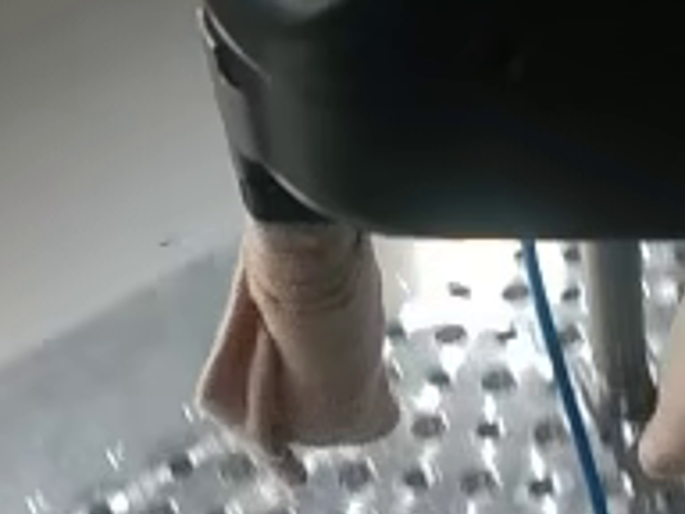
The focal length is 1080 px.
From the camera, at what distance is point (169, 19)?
1808 mm

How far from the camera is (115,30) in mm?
1818

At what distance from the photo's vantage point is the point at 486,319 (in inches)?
10.33

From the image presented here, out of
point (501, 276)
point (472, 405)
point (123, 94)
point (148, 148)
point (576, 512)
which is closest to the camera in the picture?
point (576, 512)

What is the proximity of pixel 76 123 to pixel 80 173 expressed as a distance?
0.122 m

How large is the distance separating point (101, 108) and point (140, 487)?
146.3 centimetres

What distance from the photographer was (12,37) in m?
1.872

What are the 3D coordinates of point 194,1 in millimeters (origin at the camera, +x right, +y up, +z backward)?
(-234, 408, -1830)

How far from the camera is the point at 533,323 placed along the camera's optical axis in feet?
0.845

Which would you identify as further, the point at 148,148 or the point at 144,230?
the point at 148,148

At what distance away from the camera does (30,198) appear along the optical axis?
5.047 feet

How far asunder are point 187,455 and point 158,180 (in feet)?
4.179

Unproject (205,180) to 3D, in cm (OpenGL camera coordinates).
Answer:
(-17.9, 10.0, -147.9)

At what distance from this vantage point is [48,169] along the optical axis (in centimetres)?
157.6

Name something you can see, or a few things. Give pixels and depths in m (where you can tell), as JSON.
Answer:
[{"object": "cable", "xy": [586, 455]}, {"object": "thin metal post", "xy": [618, 326], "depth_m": 0.219}]

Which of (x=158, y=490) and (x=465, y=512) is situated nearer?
(x=465, y=512)

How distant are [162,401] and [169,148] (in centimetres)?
130.9

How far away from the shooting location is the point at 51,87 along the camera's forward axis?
1.732 metres
